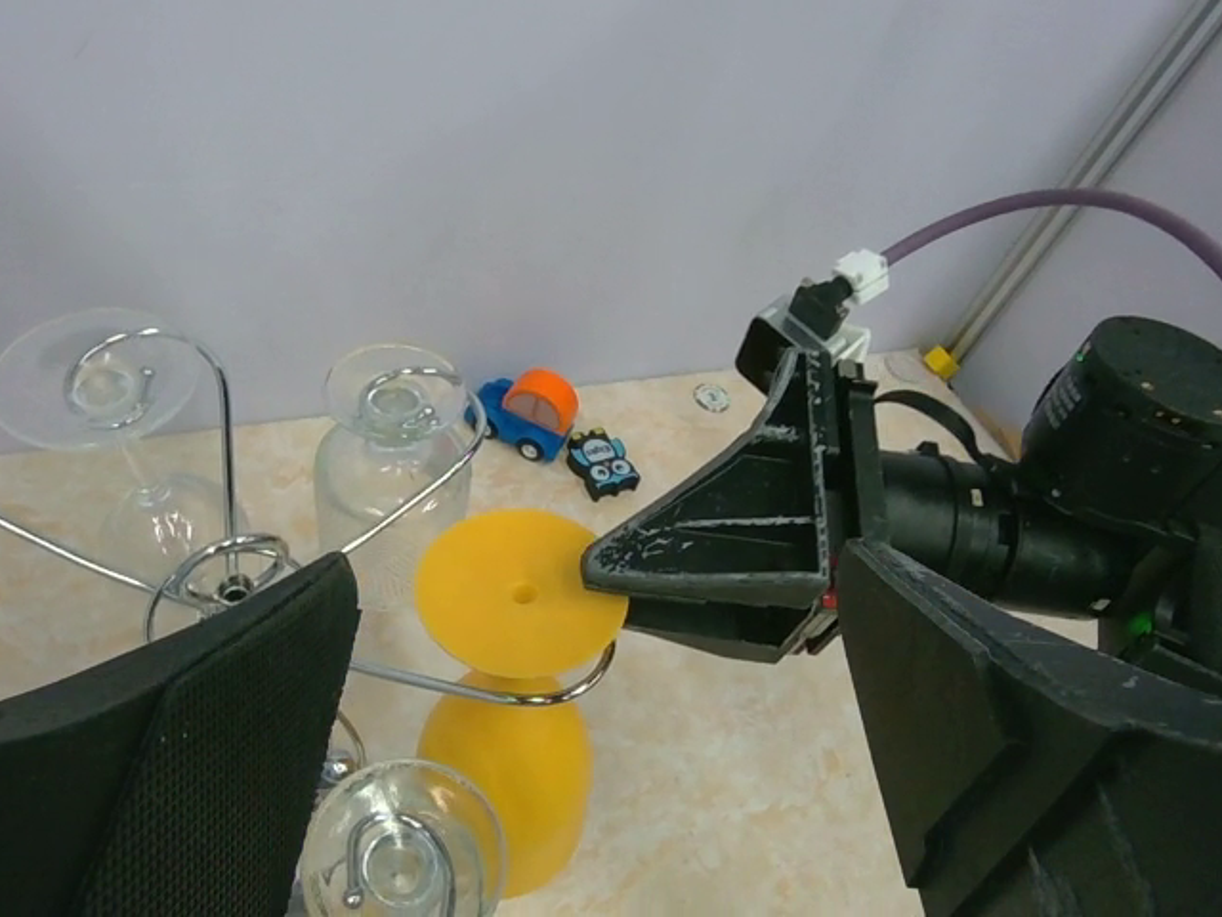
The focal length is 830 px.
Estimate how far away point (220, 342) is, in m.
0.65
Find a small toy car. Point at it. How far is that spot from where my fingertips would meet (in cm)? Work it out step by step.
Where the fingertips would meet: pixel (607, 566), depth ≈ 14.9 cm
Small toy car: pixel (529, 405), depth ≈ 74.8 cm
Ahead = object depth - fingertip depth = 74.8 - 14.9 = 59.9 cm
Right of the fingertips ≈ -7.0 cm
Down from the fingertips ≈ -6.7 cm
Total distance = sqrt(ahead^2 + right^2 + down^2) = sqrt(59.9^2 + (-7.0)^2 + (-6.7)^2) = 60.7 cm
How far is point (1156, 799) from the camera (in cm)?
6.4
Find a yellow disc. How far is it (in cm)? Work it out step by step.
Pixel: (512, 616)
Edges: (432, 637), (579, 563)
Span in the image = sqrt((579 - 432)^2 + (637 - 563)^2) = 165 px
Physical span ≈ 5.8 cm
Depth = focal length * physical span / span in the image = 830 * 5.8 / 165 = 29.2 cm
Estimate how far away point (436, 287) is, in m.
0.69
